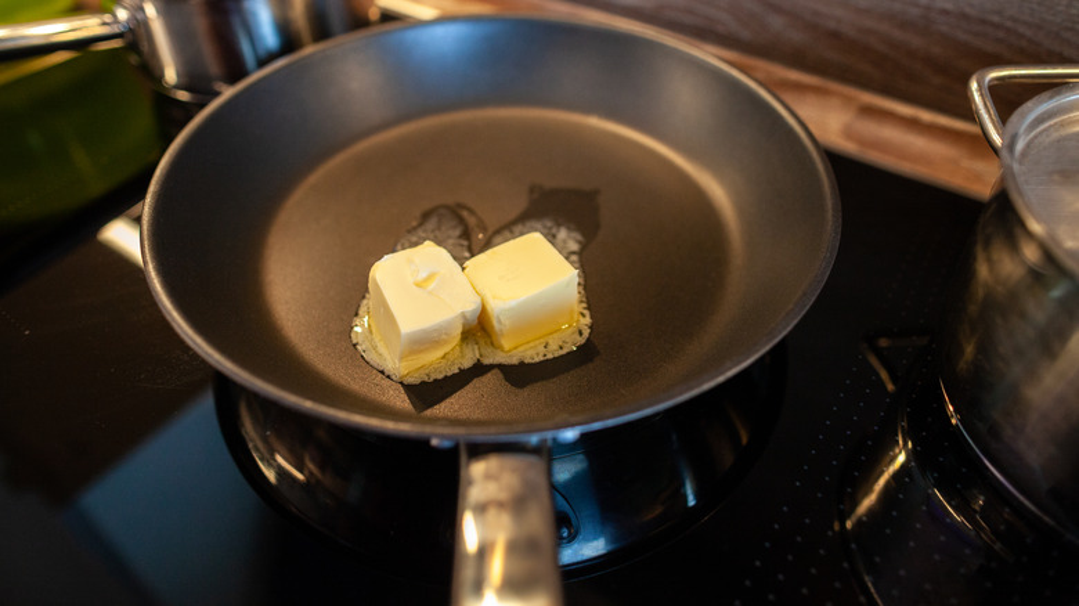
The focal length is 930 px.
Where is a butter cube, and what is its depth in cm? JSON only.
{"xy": [419, 305], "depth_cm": 31.3}
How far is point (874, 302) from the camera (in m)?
0.362
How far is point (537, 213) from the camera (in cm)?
39.0
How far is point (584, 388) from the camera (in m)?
0.323
